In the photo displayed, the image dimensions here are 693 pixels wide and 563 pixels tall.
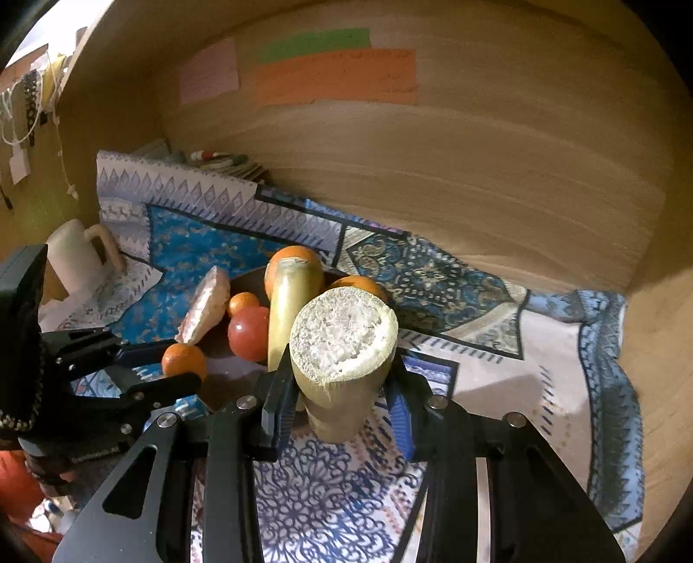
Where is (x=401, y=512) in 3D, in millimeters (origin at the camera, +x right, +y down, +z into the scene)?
(43, 156, 132)

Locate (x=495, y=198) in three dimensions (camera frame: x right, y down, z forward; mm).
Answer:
(165, -93, 236)

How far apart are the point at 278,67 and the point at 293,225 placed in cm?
21.2

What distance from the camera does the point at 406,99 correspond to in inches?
8.44

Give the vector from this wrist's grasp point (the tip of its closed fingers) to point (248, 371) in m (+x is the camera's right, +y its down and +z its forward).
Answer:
(-0.083, 0.040, 0.095)

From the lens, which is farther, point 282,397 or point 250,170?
point 250,170

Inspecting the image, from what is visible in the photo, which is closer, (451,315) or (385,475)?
(385,475)

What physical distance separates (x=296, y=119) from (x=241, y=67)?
0.120m

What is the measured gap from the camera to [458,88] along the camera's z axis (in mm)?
183

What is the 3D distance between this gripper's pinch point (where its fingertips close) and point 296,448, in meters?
0.102

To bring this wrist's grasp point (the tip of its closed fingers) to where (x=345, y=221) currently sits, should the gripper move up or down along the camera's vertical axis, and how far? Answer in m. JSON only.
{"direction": "up", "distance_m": 0.117}

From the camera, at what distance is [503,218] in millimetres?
244

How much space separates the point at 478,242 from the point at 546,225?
86 millimetres

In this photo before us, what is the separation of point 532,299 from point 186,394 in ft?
1.080

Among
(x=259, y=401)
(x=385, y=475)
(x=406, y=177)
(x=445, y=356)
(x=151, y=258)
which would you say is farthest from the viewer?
(x=151, y=258)

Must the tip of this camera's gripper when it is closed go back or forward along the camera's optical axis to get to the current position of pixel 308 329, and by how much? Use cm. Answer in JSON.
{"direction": "back", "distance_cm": 3.4}

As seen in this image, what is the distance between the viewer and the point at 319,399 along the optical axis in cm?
9.2

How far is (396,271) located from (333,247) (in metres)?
0.084

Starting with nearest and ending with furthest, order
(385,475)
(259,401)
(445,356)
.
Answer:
(259,401) → (385,475) → (445,356)

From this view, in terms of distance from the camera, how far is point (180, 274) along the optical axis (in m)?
0.326

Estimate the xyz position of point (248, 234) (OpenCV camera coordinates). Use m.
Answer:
(-0.113, -0.066, 0.316)

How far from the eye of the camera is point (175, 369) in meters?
0.157

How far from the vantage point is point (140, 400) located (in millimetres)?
115

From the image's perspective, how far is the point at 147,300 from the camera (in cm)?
29.6

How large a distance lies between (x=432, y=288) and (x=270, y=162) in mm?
277

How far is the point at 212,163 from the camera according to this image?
328 mm

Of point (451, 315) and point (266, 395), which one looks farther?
point (451, 315)
